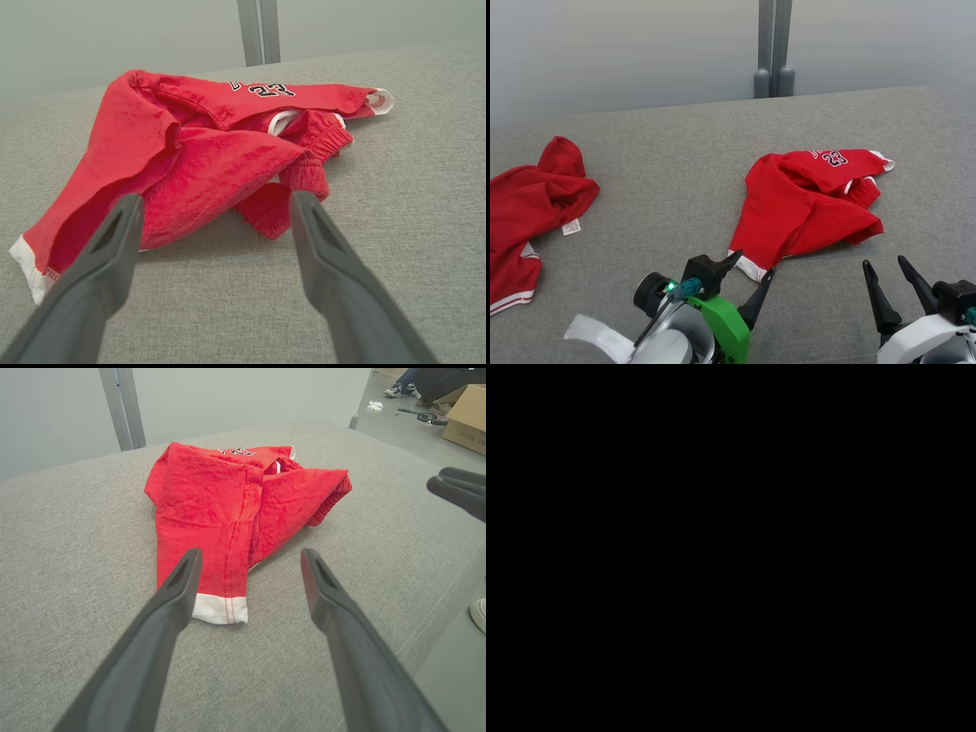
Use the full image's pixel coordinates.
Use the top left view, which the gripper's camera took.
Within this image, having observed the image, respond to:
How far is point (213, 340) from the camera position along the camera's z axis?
204 millimetres

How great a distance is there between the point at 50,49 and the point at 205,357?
82.0 cm

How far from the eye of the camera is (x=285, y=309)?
21.1cm

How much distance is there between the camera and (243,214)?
0.243 meters

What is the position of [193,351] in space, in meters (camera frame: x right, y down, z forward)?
(-0.027, 0.093, 0.201)

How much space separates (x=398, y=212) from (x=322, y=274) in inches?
7.33

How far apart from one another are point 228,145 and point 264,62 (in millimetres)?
631

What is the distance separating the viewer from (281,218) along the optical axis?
224mm

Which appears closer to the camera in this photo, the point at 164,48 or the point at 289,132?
the point at 289,132

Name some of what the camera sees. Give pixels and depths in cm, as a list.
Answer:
- garment [189, 154]: 23.2 cm

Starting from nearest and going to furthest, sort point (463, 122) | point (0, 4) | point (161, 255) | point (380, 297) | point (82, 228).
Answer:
point (380, 297), point (82, 228), point (161, 255), point (463, 122), point (0, 4)

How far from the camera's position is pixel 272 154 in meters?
0.194

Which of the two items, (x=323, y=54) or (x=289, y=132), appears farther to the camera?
(x=323, y=54)

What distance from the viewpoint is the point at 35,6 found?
0.726m

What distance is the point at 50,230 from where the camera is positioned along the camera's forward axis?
0.701 feet

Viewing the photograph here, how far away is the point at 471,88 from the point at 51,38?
794 mm

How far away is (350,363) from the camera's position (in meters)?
0.071

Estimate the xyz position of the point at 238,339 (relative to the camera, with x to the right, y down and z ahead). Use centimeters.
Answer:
(-0.3, 8.6, 20.3)
